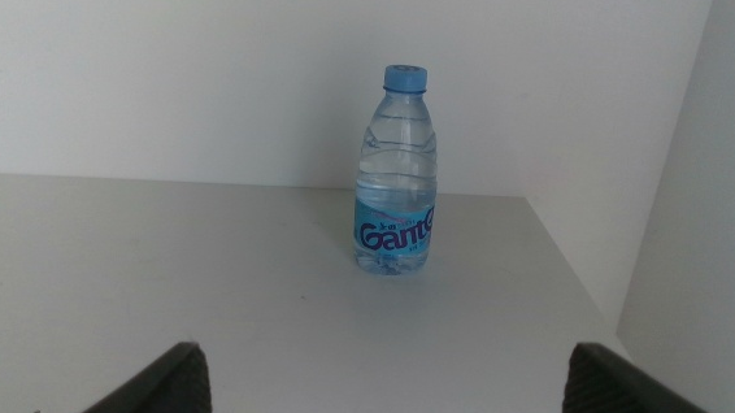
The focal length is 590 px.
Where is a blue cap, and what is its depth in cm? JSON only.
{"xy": [404, 75], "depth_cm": 45.8}
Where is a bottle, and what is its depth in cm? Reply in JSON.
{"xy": [399, 155], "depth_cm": 46.8}
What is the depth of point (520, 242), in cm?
58.8
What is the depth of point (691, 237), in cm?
62.2
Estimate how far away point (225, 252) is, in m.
0.520
